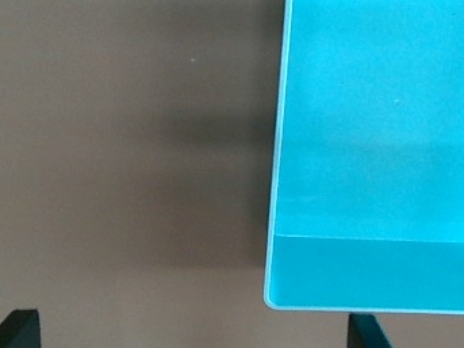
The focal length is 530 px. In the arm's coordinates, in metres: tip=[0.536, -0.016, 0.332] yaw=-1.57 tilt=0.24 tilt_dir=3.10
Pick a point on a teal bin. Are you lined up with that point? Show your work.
Teal bin: at (453, 45)
Going straight down, the gripper lands at: (220, 73)
Error right in the image ≈ 0.208 m
Error up in the image ≈ 0.026 m
Image right, in the arm's axes = (cos(yaw), sin(yaw)) = (cos(-1.57), sin(-1.57)) = (0.001, -1.000)
Image up, in the arm's axes = (-sin(yaw), cos(yaw)) = (1.000, 0.001)
Move = error right × image right + error up × image up = 0.208 × (0.001, -1.000) + 0.026 × (1.000, 0.001) = (0.026, -0.208) m
New position = tip + move = (0.536, -0.016) + (0.026, -0.208) = (0.562, -0.224) m
Length of the move = √(0.026² + (-0.208)²) = 0.210 m
Lined up (within 0.02 m)? 0.210 ≥ 0.02, so no
